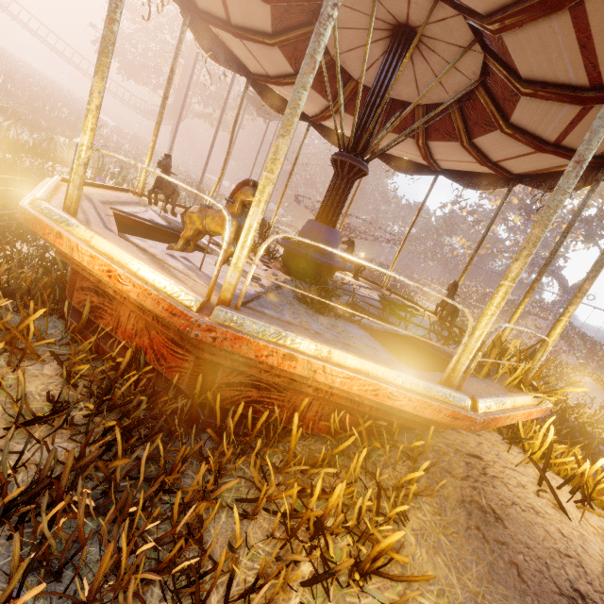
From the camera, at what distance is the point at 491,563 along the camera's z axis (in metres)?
1.88

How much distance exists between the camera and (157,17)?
26.5 metres

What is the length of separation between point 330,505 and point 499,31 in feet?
15.2

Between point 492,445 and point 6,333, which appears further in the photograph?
point 492,445

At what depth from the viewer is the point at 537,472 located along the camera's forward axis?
2.72m

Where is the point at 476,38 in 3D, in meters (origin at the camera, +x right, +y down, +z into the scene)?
(2.22, -3.36, 3.84)

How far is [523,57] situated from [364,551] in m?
4.98

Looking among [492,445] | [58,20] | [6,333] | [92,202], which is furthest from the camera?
[58,20]

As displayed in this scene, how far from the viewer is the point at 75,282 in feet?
10.3

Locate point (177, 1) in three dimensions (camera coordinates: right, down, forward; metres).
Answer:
(-2.16, -5.23, 5.26)

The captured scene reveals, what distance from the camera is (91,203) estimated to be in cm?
370

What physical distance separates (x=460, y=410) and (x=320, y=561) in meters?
1.33

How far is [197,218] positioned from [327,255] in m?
2.77

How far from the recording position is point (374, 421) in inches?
105

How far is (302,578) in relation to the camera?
170cm

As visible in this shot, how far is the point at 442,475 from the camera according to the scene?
2.38 meters

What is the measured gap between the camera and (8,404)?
2.10m

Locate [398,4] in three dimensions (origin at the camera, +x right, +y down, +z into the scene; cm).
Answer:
(132, -406, 412)

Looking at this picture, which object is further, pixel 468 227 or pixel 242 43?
pixel 468 227

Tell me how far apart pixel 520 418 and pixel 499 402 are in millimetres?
576

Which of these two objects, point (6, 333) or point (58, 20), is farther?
point (58, 20)

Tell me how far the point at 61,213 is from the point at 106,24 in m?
1.56

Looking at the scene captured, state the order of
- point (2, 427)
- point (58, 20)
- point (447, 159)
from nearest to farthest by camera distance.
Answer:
1. point (2, 427)
2. point (447, 159)
3. point (58, 20)
